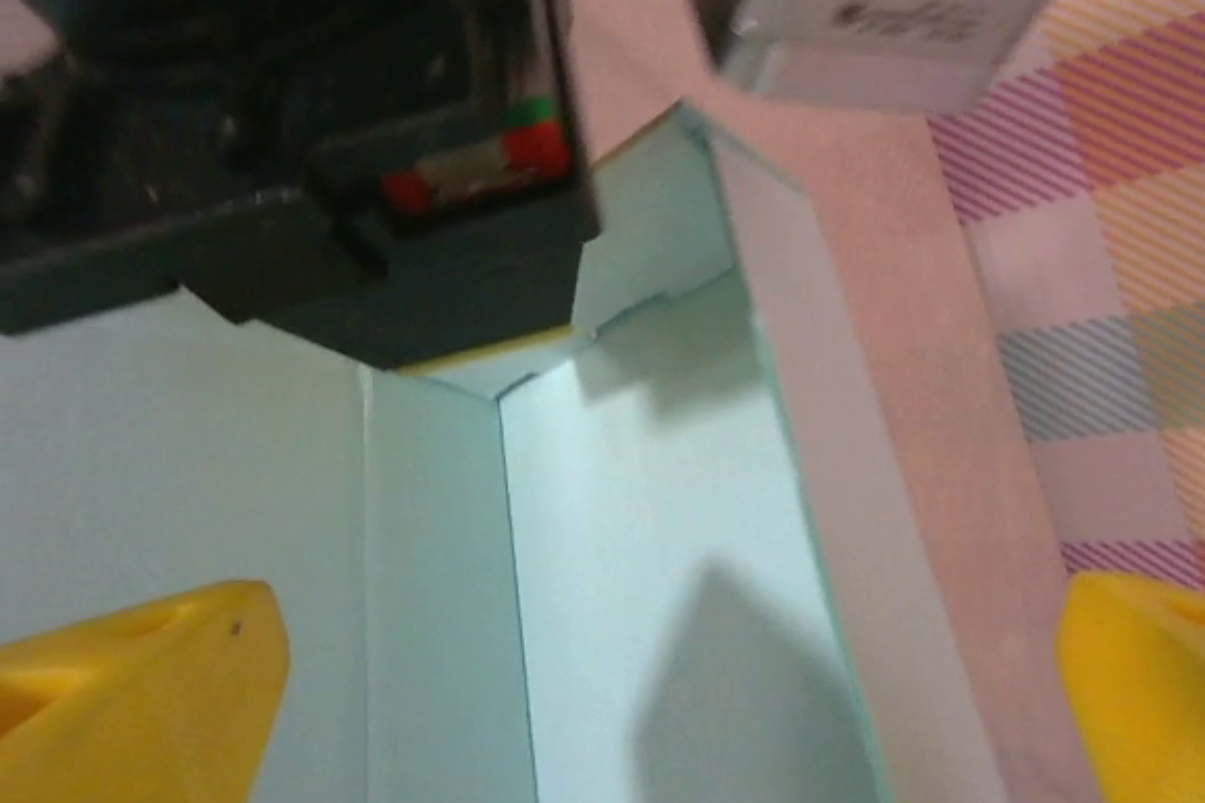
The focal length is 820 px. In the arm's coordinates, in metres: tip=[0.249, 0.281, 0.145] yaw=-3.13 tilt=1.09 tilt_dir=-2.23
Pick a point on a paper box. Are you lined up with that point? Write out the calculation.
Paper box: pixel (648, 562)
Spot straight below the gripper: (200, 600)
Offset right in the image: about 0.077 m
Offset up in the image: about 0.008 m
Image right, in the arm's axes = (cos(yaw), sin(yaw)) = (cos(-3.13), sin(-3.13)) = (-1.000, -0.012)
Image up, in the arm's axes = (-sin(yaw), cos(yaw)) = (0.012, -1.000)
Move = offset right * image right + offset up * image up = 0.077 * (-1.000, -0.012) + 0.008 * (0.012, -1.000) = (-0.077, -0.009) m
New position = tip + move = (0.249, 0.281) + (-0.077, -0.009) = (0.172, 0.272) m
Distance to move = sqrt((-0.077)^2 + (-0.009)^2) = 0.078 m
Lined up (within 0.02 m)? 0.078 >= 0.02, so no
